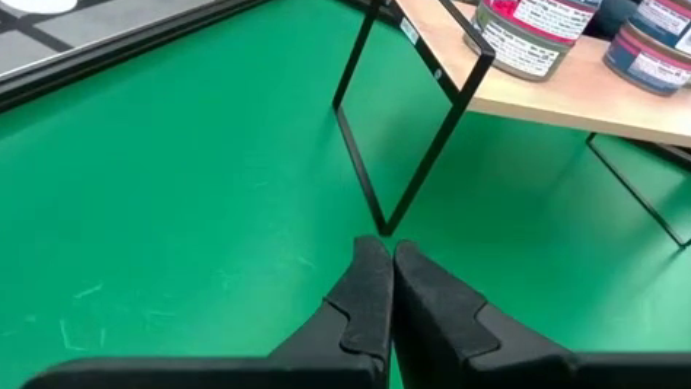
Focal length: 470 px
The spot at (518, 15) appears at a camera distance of 352 mm.
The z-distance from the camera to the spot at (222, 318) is 309 mm.
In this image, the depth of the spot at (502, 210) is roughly 510 mm.
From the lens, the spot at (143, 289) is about 307 mm away.
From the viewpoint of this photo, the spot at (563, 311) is 424 mm away.
